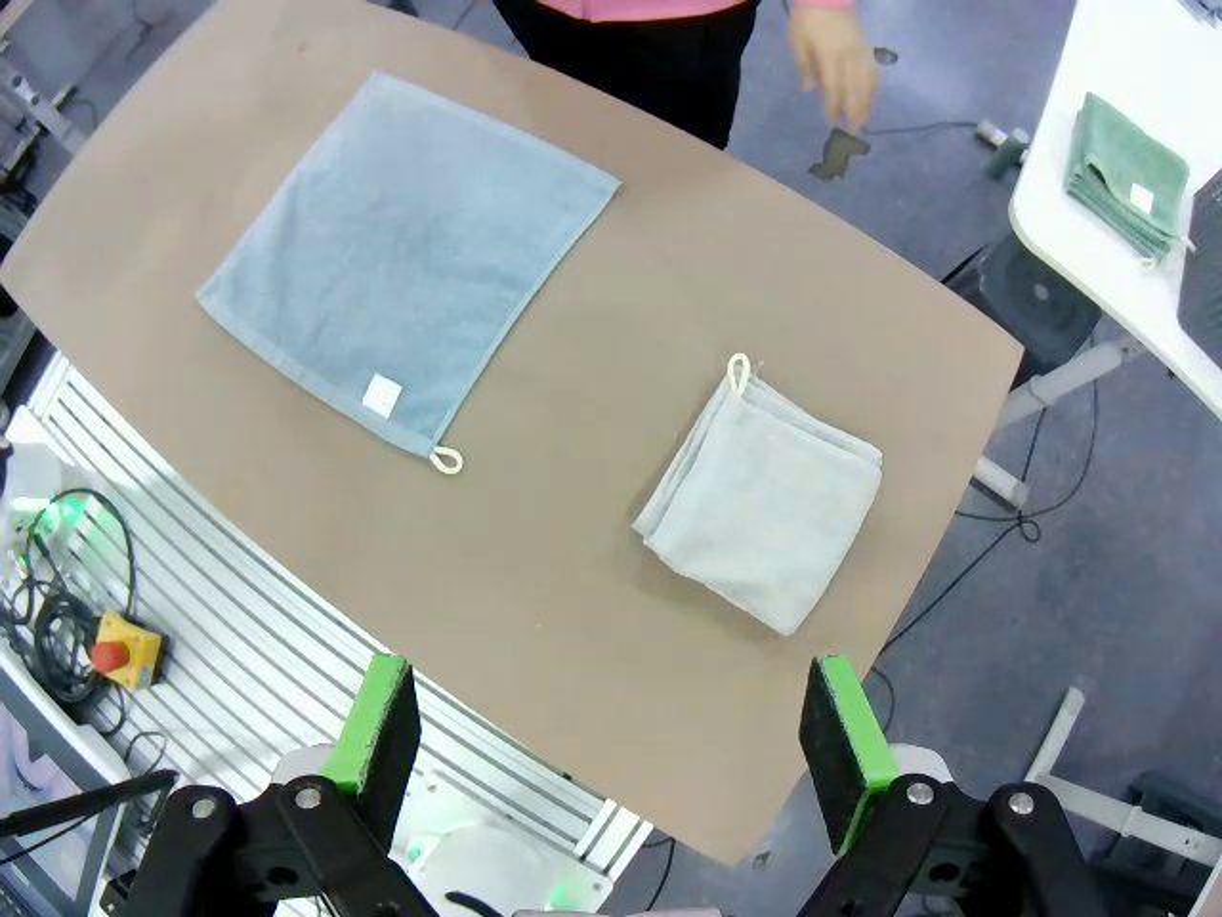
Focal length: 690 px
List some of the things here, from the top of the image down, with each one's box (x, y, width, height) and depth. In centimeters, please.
- light blue cloth: [199, 75, 420, 382], 65.4 cm
- folded green cloth: [1065, 94, 123, 166], 63.9 cm
- folded white cloth: [634, 353, 248, 283], 58.4 cm
- white table: [8, 355, 645, 560], 71.8 cm

